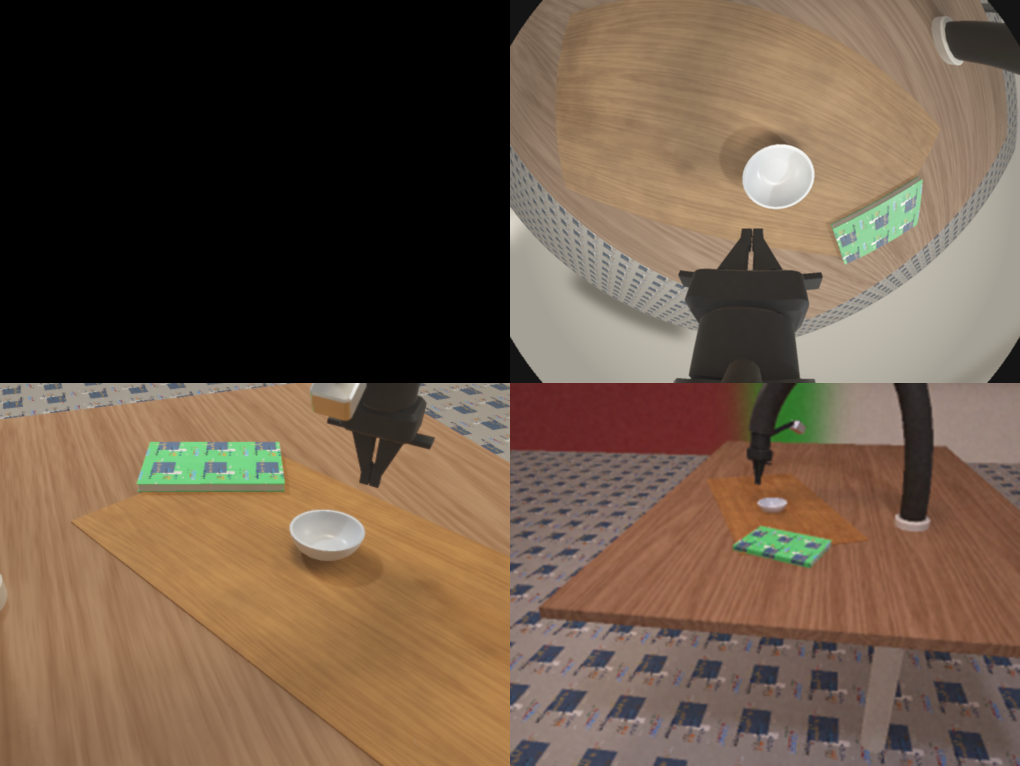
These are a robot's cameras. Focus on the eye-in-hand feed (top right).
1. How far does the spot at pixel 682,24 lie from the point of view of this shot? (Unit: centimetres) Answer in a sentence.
The spot at pixel 682,24 sits 12.6 cm from the camera.
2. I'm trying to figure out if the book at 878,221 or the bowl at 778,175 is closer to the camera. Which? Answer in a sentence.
Between the book at 878,221 and the bowl at 778,175, the one closer to the camera is the bowl.
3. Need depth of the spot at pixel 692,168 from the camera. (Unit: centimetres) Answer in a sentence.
The spot at pixel 692,168 appears at a camera distance of 22.4 cm.
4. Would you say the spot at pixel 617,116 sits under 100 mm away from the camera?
No.
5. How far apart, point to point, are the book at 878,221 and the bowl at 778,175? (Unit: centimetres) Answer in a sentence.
A string stretched from the book at 878,221 to the bowl at 778,175 would measure 21.5 cm.
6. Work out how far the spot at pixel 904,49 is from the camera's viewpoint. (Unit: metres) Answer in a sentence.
The spot at pixel 904,49 lies at roughly 0.145 m from the camera.
